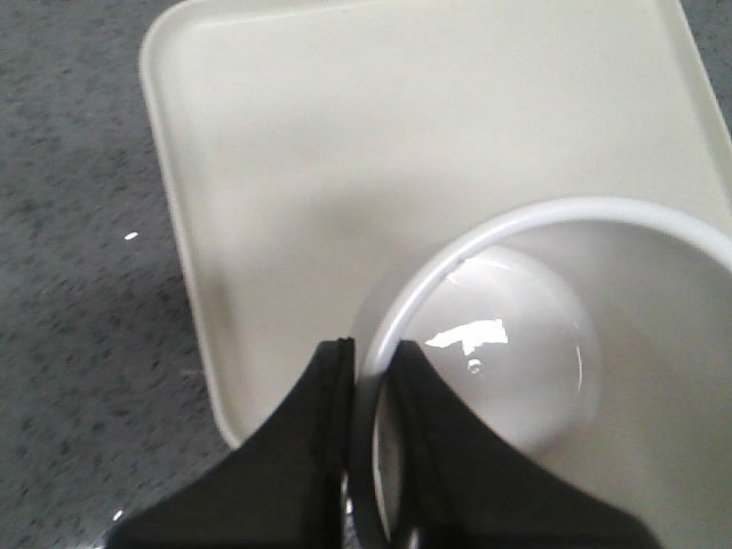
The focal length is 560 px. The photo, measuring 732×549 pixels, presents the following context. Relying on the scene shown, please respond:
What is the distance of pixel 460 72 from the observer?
30.0 centimetres

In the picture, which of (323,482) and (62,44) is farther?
(62,44)

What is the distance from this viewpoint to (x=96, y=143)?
9.93 inches

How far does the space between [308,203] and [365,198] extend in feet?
0.093

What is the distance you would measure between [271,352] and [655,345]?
0.522 ft

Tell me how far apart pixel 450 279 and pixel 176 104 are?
167 mm

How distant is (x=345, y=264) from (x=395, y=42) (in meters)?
0.120

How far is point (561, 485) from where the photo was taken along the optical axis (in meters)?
0.062

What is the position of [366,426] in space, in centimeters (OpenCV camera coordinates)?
(0.0, 3.0, 9.7)

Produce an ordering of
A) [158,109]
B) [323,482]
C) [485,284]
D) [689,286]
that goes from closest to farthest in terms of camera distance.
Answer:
[323,482], [689,286], [485,284], [158,109]

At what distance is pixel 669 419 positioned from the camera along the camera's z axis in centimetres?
14.6

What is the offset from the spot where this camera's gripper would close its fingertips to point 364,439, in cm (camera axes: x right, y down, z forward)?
(0.0, -0.1, -1.9)

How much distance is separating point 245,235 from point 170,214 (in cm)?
3.4

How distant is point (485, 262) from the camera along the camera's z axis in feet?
0.528

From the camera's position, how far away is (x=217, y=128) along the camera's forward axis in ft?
0.870

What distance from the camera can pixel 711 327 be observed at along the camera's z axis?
0.131 metres

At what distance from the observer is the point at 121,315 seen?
242 millimetres

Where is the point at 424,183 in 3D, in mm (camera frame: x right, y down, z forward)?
(29, -34, 285)

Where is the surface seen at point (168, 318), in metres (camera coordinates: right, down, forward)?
(-0.086, 0.029, 0.246)

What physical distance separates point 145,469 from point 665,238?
0.701 feet

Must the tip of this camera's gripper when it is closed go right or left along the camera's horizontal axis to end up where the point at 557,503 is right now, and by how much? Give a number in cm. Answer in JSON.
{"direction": "right", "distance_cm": 2.0}

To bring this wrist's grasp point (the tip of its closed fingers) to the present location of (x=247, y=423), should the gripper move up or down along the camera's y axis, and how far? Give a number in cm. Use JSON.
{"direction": "down", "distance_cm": 4.0}

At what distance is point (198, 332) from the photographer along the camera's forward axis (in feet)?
0.775

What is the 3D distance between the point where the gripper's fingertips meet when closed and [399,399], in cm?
3.2

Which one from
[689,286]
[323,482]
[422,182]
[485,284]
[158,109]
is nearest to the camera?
[323,482]

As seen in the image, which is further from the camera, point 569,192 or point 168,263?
point 569,192

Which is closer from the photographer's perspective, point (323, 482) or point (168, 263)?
point (323, 482)
